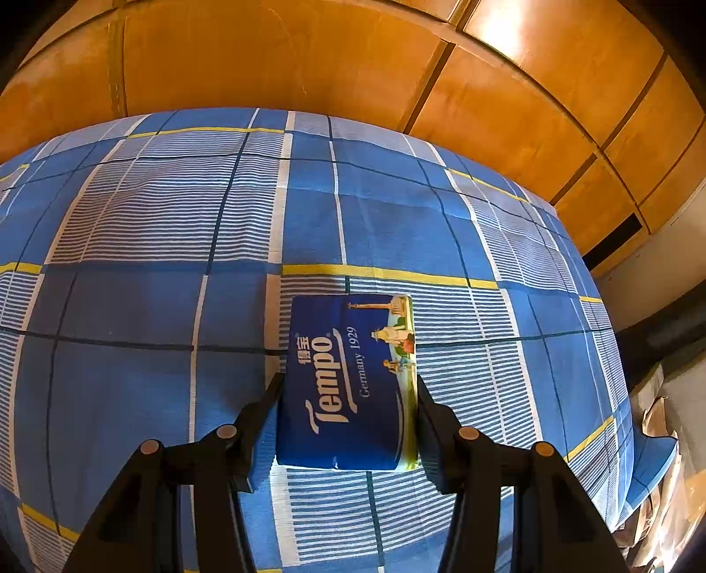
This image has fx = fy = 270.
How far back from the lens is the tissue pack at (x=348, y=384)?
9.5 centimeters
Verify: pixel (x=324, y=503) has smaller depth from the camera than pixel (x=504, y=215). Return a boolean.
true
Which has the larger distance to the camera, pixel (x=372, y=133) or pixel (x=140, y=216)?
pixel (x=372, y=133)
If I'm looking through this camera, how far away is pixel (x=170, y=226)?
14.1 centimeters
